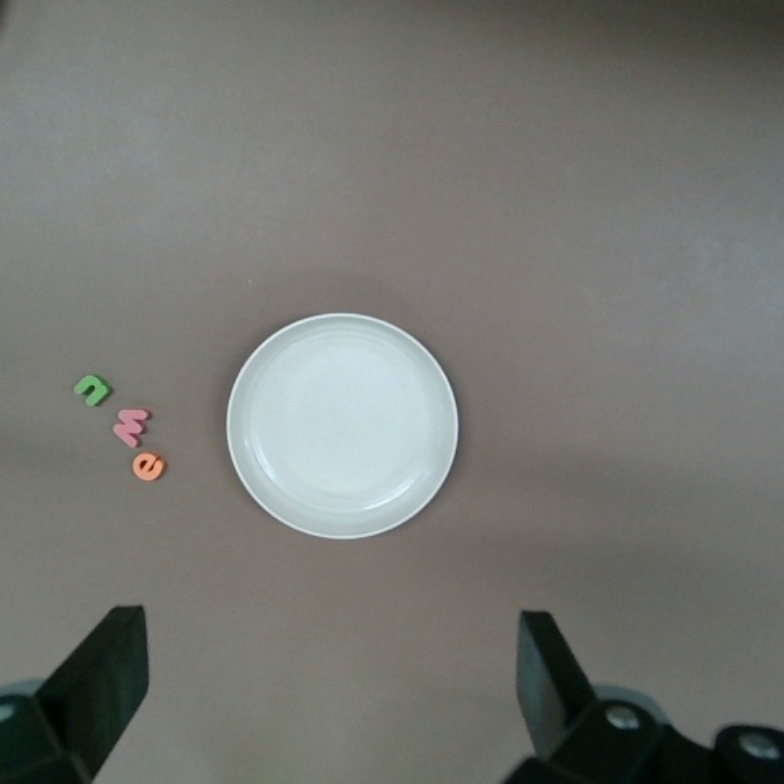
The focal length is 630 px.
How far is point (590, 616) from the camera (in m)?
0.597
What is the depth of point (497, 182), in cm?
53.3
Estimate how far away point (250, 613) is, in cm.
60.0
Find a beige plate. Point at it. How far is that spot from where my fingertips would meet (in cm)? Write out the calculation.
Where the fingertips would meet: at (338, 624), depth ≈ 16.4 cm
Beige plate: at (340, 425), depth ≈ 56.4 cm
Ahead = object depth - fingertip depth = 56.4 - 16.4 = 40.0 cm
Right of the fingertips ≈ -2.4 cm
Down from the fingertips ≈ -3.2 cm
Distance = sqrt(ahead^2 + right^2 + down^2) = sqrt(40.0^2 + (-2.4)^2 + (-3.2)^2) = 40.2 cm
